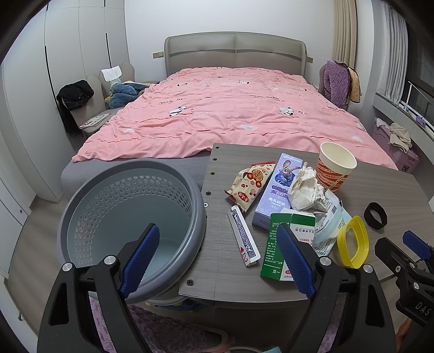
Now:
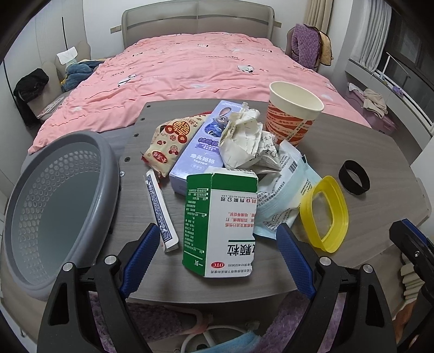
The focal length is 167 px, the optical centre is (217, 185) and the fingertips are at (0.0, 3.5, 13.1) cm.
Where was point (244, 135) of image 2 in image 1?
[307, 187]
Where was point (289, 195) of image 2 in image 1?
[331, 229]
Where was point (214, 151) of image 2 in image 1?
[284, 197]
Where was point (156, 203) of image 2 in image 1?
[242, 231]
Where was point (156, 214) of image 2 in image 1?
[243, 238]
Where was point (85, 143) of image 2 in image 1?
[161, 171]
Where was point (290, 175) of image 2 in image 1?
[332, 215]
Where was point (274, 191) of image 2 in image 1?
[323, 226]
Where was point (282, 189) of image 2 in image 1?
[327, 225]
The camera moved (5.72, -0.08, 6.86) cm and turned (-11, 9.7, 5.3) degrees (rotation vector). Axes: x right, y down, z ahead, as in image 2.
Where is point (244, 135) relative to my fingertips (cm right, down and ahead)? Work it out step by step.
Same point in image 1: (307, 187)
Lens distortion: too large to triangulate
Depth ≈ 14.2 cm
Right of the camera ≈ 2.4 cm
Down from the camera ≈ -4.4 cm
Offset = (right, down, depth) - fingertips = (2.4, -4.4, 14.2) - (0.0, 3.5, 13.1) = (2.4, -7.9, 1.1) cm
If I closed now, would that point be between the fingertips? no
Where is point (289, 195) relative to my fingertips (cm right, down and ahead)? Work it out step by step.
Same point in image 1: (331, 229)
Lens distortion: too large to triangulate
Depth ≈ 14.2 cm
Right of the camera ≈ 6.5 cm
Down from the camera ≈ 0.9 cm
Offset = (right, down, depth) - fingertips = (6.5, 0.9, 14.2) - (0.0, 3.5, 13.1) = (6.5, -2.6, 1.1) cm
If I closed now, would that point be between the fingertips? no
